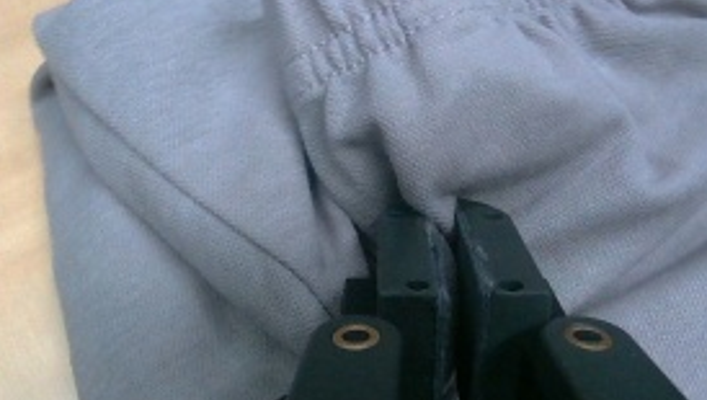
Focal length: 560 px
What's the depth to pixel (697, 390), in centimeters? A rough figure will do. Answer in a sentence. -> The camera is separated from pixel (697, 390) by 9 cm.
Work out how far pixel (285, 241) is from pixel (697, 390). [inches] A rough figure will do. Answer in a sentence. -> The segment joining pixel (285, 241) and pixel (697, 390) has a length of 3 in.
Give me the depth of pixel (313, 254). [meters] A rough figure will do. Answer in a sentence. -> Pixel (313, 254) has a depth from the camera of 0.09 m.
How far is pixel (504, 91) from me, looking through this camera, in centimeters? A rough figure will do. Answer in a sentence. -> Pixel (504, 91) appears at a camera distance of 10 cm.
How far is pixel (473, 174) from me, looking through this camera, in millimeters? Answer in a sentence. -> The estimated depth of pixel (473, 174) from the camera is 99 mm.
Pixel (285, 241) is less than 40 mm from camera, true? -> Nope
